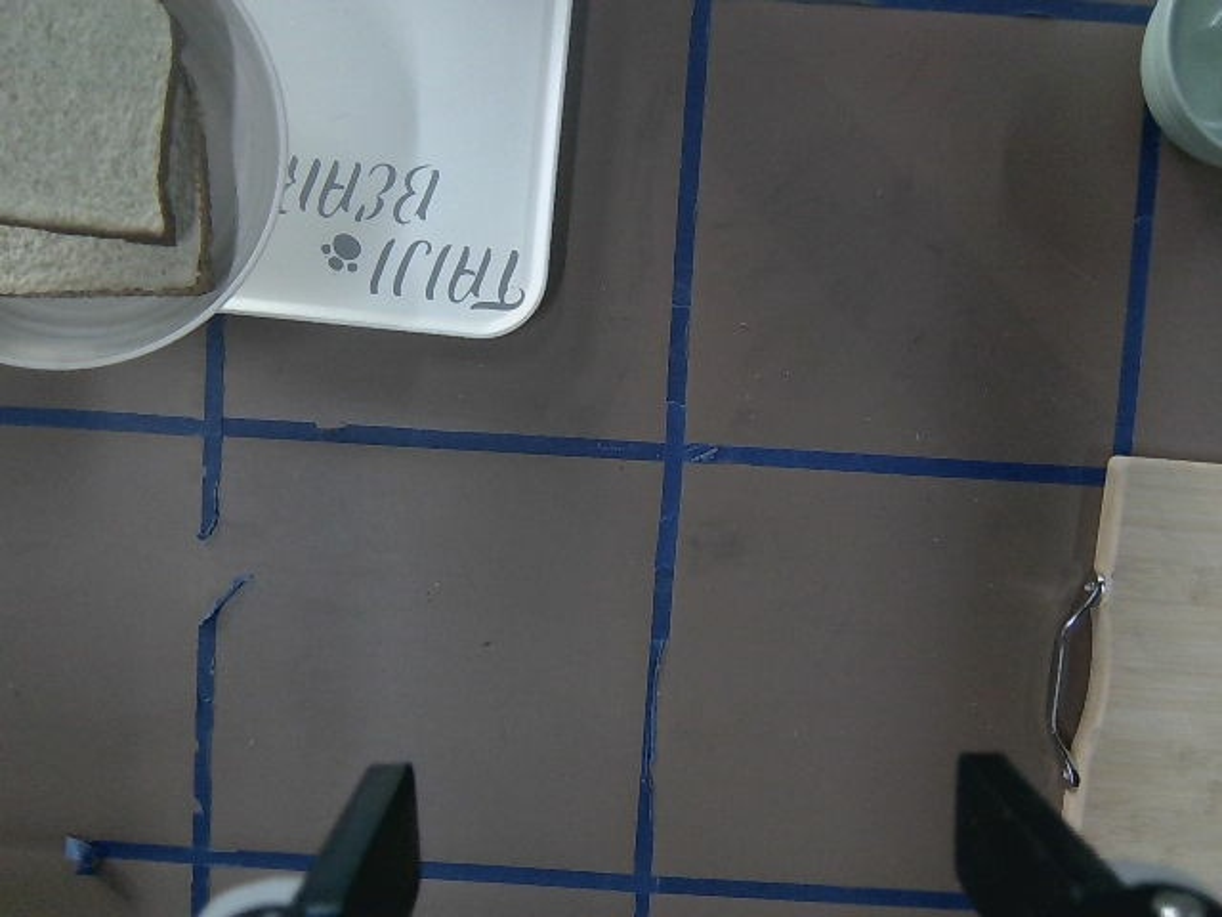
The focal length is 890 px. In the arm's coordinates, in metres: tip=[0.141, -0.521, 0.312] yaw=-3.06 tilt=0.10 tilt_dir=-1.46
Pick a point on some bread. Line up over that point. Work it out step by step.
Bread: pixel (86, 65)
Going straight down, the gripper lands at: (642, 560)
Error right in the picture ≈ -0.214 m
Error up in the picture ≈ 0.212 m
Picture right, in the arm's axes = (cos(yaw), sin(yaw)) = (cos(-3.06), sin(-3.06)) = (-0.997, -0.082)
Picture up, in the arm's axes = (-sin(yaw), cos(yaw)) = (0.082, -0.997)
Move = error right × picture right + error up × picture up = -0.214 × (-0.997, -0.082) + 0.212 × (0.082, -0.997) = (0.231, -0.194) m
New position = tip + move = (0.141, -0.521) + (0.231, -0.194) = (0.372, -0.715) m
Distance to move = √(0.231² + (-0.194)²) = 0.302 m
Lined up to begin with (within 0.02 m)? 0.302 ≥ 0.02, so no
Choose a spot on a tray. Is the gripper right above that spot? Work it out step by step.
Tray: pixel (422, 104)
Going straight down, the gripper lands at: (642, 560)
Error right in the picture ≈ -0.107 m
Error up in the picture ≈ 0.238 m
Picture right, in the arm's axes = (cos(yaw), sin(yaw)) = (cos(-3.06), sin(-3.06)) = (-0.997, -0.082)
Picture up, in the arm's axes = (-sin(yaw), cos(yaw)) = (0.082, -0.997)
Move = error right × picture right + error up × picture up = -0.107 × (-0.997, -0.082) + 0.238 × (0.082, -0.997) = (0.126, -0.229) m
New position = tip + move = (0.141, -0.521) + (0.126, -0.229) = (0.267, -0.750) m
Distance to move = √(0.126² + (-0.229)²) = 0.261 m
Lined up (within 0.02 m)? 0.261 ≥ 0.02, so no
